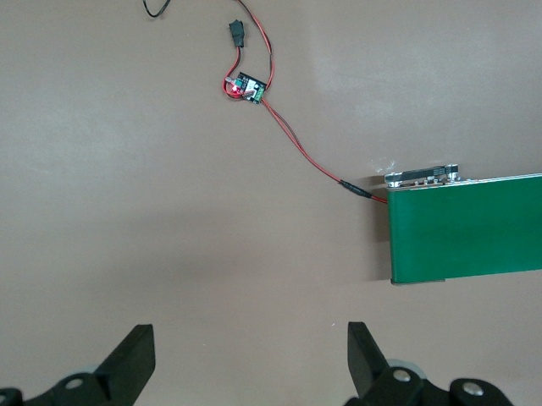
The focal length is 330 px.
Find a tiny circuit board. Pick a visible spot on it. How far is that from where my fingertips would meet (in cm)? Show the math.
Where the fingertips would meet: at (253, 330), depth ≈ 16.4 cm
Tiny circuit board: at (249, 85), depth ≈ 53.1 cm
Forward = object depth − fingertip depth = 53.1 − 16.4 = 36.7 cm
Right of the fingertips ≈ -2.9 cm
Down from the fingertips ≈ -26.0 cm
Distance = √(forward² + right² + down²) = √(36.7² + (-2.9)² + (-26.0)²) = 45.1 cm
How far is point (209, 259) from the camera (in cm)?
59.7
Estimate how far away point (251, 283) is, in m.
0.602
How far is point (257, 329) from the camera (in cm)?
61.8
